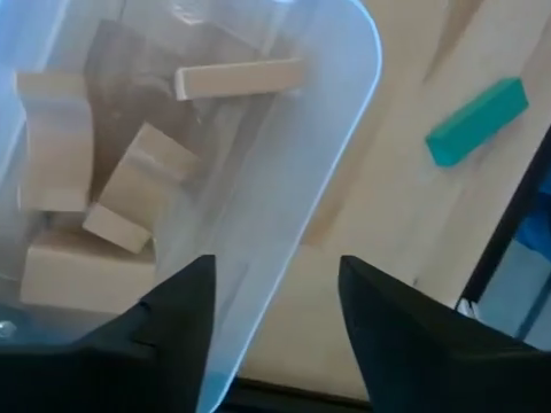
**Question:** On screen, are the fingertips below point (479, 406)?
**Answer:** No.

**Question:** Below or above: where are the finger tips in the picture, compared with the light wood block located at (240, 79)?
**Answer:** Below.

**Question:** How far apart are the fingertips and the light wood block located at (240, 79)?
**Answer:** About 111 millimeters.

